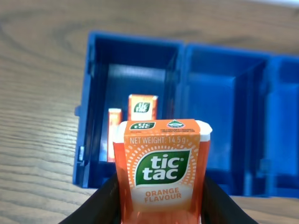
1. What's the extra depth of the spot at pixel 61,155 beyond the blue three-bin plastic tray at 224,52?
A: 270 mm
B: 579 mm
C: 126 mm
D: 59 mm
D
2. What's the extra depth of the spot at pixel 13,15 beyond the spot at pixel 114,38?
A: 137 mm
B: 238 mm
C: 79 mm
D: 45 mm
C
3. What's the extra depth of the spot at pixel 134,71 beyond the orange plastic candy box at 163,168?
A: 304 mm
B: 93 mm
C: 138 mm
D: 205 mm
D
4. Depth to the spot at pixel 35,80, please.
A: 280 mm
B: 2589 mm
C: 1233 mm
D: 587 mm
A
